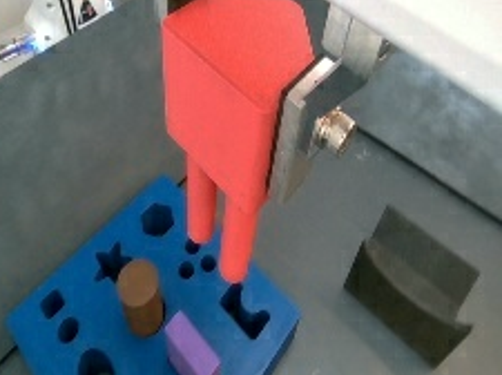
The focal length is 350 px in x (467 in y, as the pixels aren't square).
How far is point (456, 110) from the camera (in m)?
0.529
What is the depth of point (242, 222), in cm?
16.6
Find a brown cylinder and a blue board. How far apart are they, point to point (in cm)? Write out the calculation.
Brown cylinder: at (137, 282), depth ≈ 34.1 cm
Blue board: at (79, 353), depth ≈ 35.7 cm
Difference across the image ≈ 8.6 cm
Depth difference = 35.7 - 34.1 = 1.6 cm
Total distance = sqrt(difference across the image^2 + depth difference^2) = sqrt(8.6^2 + 1.6^2) = 8.7 cm
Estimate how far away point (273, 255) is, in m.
0.477
